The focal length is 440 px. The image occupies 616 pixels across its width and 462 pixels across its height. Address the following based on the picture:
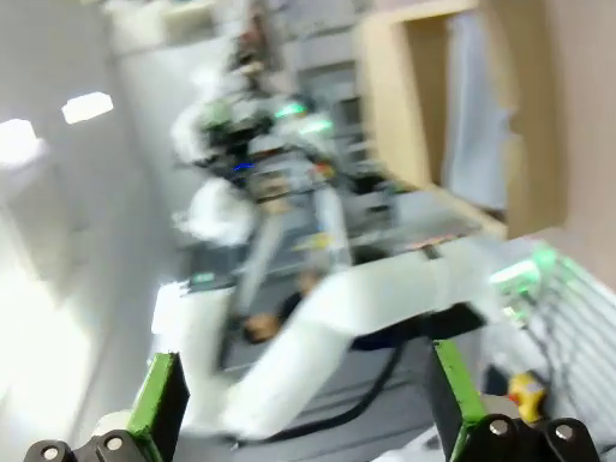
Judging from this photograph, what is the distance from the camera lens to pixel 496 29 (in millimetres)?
327

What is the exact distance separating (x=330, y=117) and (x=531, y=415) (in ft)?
5.504

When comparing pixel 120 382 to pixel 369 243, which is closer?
pixel 369 243

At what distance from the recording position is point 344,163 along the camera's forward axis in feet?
7.356

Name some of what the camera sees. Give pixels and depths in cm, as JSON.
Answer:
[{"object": "box", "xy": [519, 107], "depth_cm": 35.5}]

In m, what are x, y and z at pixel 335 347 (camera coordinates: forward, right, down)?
(0.709, 0.047, 0.193)

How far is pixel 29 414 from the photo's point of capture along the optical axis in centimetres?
181.2

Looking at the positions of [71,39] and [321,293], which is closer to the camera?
[321,293]

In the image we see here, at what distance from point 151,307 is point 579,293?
13.679ft

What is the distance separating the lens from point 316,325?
2.311 feet

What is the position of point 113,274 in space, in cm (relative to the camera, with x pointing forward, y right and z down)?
(350.0, -167.5, 36.7)

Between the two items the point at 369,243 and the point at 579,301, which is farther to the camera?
the point at 369,243

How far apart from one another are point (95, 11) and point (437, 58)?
5517mm

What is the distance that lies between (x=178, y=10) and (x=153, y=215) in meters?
2.669

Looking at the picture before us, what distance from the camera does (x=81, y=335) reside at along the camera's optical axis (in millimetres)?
2635

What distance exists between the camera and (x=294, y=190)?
291.2 centimetres

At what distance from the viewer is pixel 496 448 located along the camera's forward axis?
84 millimetres

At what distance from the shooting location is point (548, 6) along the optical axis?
1.073 feet
